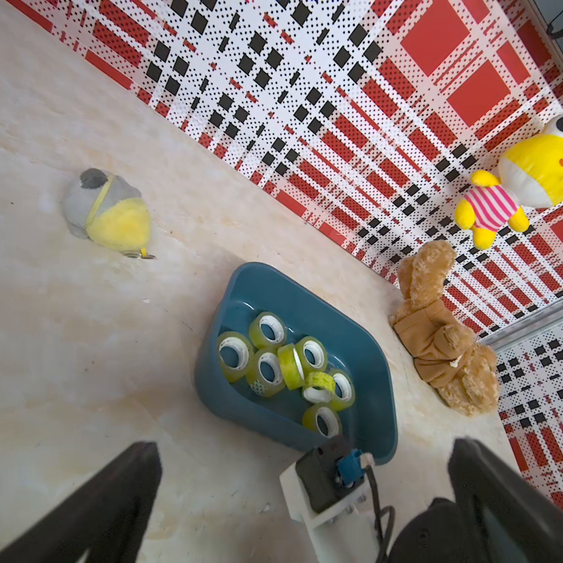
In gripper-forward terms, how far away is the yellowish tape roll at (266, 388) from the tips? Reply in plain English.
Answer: In the gripper's forward direction, the gap from the tips to the yellowish tape roll at (266, 388) measures 0.198m.
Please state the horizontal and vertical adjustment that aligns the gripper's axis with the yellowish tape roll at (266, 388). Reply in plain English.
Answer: To line the gripper up with the yellowish tape roll at (266, 388) in its own frame, it should move 0.041m left and 0.171m down.
